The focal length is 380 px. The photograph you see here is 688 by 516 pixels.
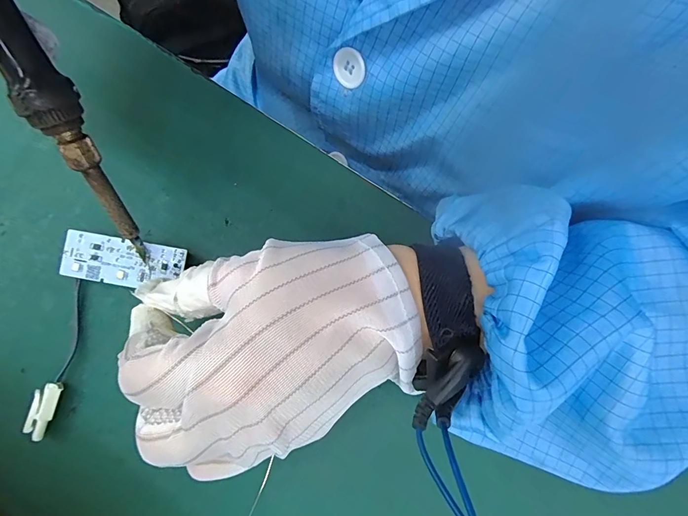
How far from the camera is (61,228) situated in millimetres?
212

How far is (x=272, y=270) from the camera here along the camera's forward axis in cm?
14.1

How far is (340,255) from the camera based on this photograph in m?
0.147

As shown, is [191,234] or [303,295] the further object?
[191,234]

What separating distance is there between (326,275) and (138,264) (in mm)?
116

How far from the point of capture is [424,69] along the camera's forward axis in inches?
6.80

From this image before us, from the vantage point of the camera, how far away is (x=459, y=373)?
0.136 m

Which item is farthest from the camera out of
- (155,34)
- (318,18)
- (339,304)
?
(155,34)

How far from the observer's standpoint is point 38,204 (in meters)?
0.213

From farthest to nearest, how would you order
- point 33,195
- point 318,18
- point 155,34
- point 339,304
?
point 155,34 > point 33,195 > point 318,18 > point 339,304

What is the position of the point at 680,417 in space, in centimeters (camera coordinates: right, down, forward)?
(12.6, 6.0, 14.3)

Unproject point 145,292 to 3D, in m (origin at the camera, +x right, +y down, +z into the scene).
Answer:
(-0.085, 0.015, 0.163)

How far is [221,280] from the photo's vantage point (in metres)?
0.150

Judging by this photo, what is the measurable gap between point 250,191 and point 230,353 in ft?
0.388

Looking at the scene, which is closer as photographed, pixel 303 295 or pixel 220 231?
pixel 303 295

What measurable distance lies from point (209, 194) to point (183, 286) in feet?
0.263

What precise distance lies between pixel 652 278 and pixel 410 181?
0.462ft

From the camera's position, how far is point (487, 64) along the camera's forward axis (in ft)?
0.521

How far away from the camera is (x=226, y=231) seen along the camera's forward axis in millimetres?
211

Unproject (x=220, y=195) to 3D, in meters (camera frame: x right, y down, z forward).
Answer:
(-0.071, -0.036, 0.218)

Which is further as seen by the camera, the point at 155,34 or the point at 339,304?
the point at 155,34

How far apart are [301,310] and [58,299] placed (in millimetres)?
156

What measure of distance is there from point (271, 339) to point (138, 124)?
17.4cm
